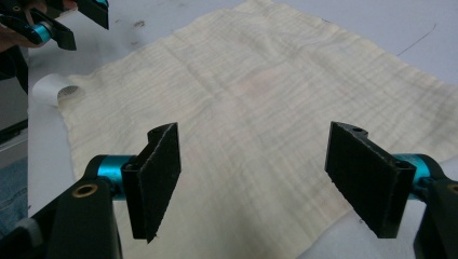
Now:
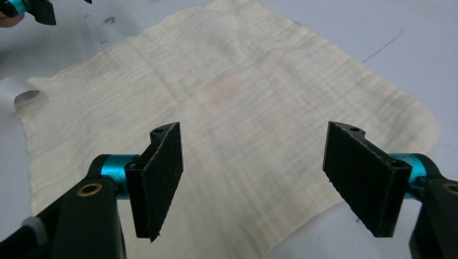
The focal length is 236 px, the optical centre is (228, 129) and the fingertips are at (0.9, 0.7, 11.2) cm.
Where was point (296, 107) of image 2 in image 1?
[334, 98]
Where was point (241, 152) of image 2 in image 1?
[281, 141]
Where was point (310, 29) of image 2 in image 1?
[340, 27]
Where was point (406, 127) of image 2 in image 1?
[453, 114]
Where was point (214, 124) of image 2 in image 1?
[252, 115]
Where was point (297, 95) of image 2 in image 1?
[334, 87]
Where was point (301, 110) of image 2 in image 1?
[339, 101]
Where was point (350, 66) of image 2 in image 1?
[385, 59]
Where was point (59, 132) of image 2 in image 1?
[99, 124]
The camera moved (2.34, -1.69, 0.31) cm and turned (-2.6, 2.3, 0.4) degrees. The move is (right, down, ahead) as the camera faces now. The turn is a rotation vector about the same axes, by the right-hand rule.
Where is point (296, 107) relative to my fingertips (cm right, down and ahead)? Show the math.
Same point in image 1: (334, 98)
Lens distortion: small
Without the rotation = (334, 98) rotated by (2.6, -2.3, -0.4) degrees = (323, 87)
Shift in x = 323 - 296 = 27 px
Pixels from centre = 323 - 228 = 95 px
Depth = (focal length × move right - pixels from centre × move ahead) / shift = (236 × 2.34 - 95 × 0.31) / 27 = (552.24 - 29.45) / 27 = 522.79 / 27 = 19.4 cm
Right of the camera = (x - centre x) × depth / focal length = (296 - 228) × 19.4 / 236 = 5.6 cm
Down from the camera = (y - centre y) × depth / focal length = (107 - 129) × 19.4 / 236 = -1.8 cm
From the fingertips = (right, down, depth) - fingertips = (5.6, -1.8, 19.4) - (0.9, 0.7, 11.2) = (4.7, -2.5, 8.2) cm
Between the fingers? no
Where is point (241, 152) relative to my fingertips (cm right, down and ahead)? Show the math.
Same point in image 1: (281, 141)
Lens distortion: small
Without the rotation = (281, 141) rotated by (2.6, -2.3, -0.4) degrees = (271, 130)
Shift in x = 271 - 241 = 30 px
Pixels from centre = 271 - 228 = 43 px
Depth = (focal length × move right - pixels from centre × move ahead) / shift = (236 × 2.34 - 43 × 0.31) / 30 = (552.24 - 13.33) / 30 = 538.91 / 30 = 18.0 cm
Right of the camera = (x - centre x) × depth / focal length = (241 - 228) × 18.0 / 236 = 1.0 cm
Down from the camera = (y - centre y) × depth / focal length = (152 - 129) × 18.0 / 236 = 1.8 cm
From the fingertips = (right, down, depth) - fingertips = (1.0, 1.8, 18.0) - (0.9, 0.7, 11.2) = (0.1, 1.1, 6.8) cm
Between the fingers? no
